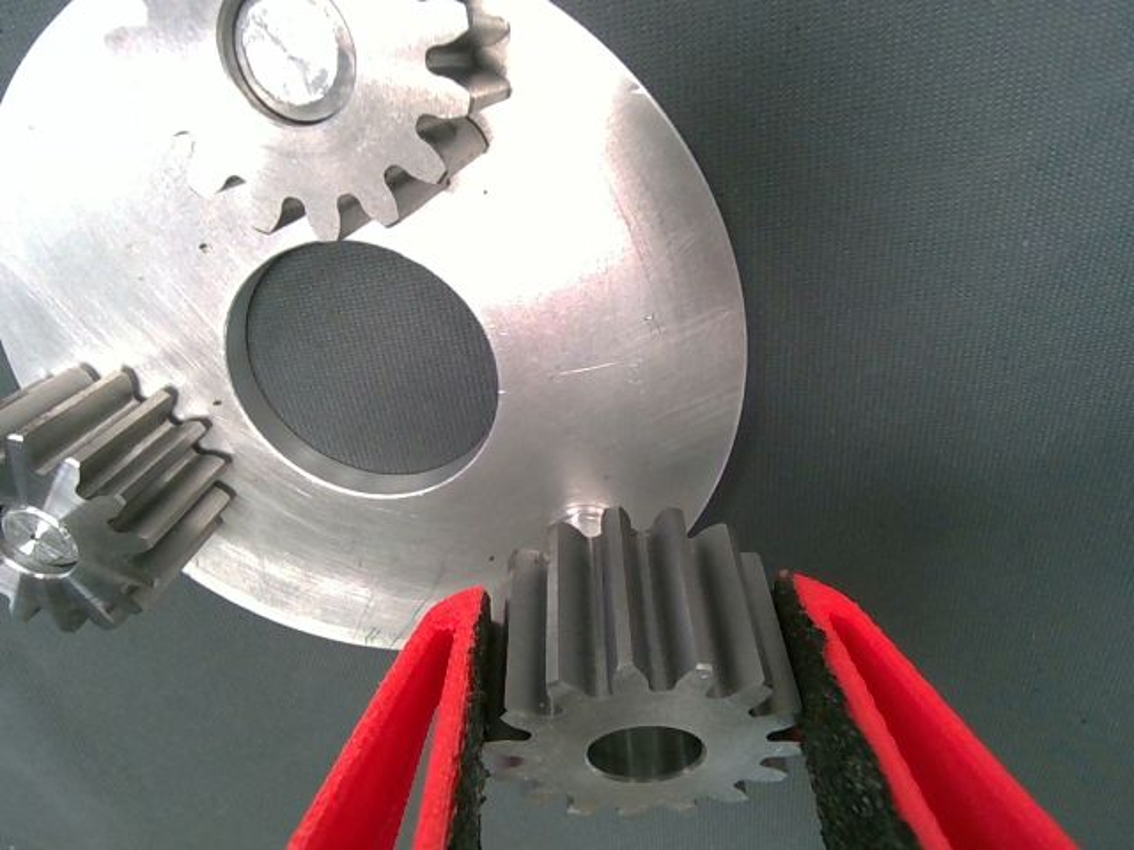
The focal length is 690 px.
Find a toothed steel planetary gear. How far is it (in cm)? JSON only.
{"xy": [112, 496], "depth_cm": 10.4}
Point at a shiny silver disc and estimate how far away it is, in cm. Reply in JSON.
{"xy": [580, 239], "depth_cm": 10.6}
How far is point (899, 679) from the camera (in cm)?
7.2
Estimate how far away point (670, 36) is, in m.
0.094
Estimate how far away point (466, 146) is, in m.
0.090
